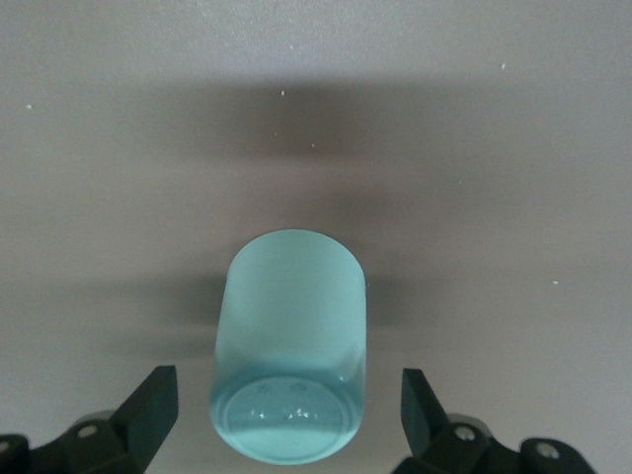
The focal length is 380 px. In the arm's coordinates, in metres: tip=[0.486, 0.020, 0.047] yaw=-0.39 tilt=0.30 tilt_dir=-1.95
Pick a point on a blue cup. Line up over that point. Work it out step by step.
Blue cup: pixel (288, 375)
Spot straight below the gripper: (293, 377)
Error right in the picture ≈ 0.000 m
Error up in the picture ≈ 0.028 m
Picture right, in the arm's axes = (cos(yaw), sin(yaw)) = (cos(-0.39), sin(-0.39)) = (0.925, -0.380)
Picture up, in the arm's axes = (-sin(yaw), cos(yaw)) = (0.380, 0.925)
Move = error right × picture right + error up × picture up = 0.000 × (0.925, -0.380) + 0.028 × (0.380, 0.925) = (0.011, 0.026) m
New position = tip + move = (0.486, 0.020) + (0.011, 0.026) = (0.497, 0.046) m
Distance to move = √(0.011² + 0.026²) = 0.028 m
Lined up already (within 0.02 m)? 0.028 ≥ 0.02, so no
